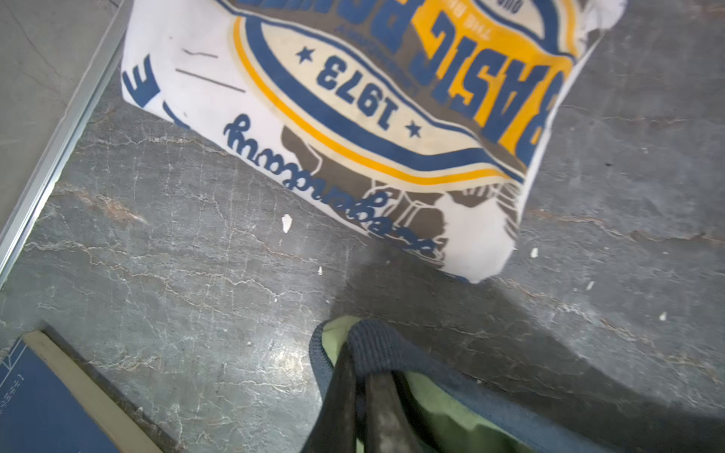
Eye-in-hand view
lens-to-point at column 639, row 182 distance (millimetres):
143
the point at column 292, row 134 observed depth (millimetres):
117
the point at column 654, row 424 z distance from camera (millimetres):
139
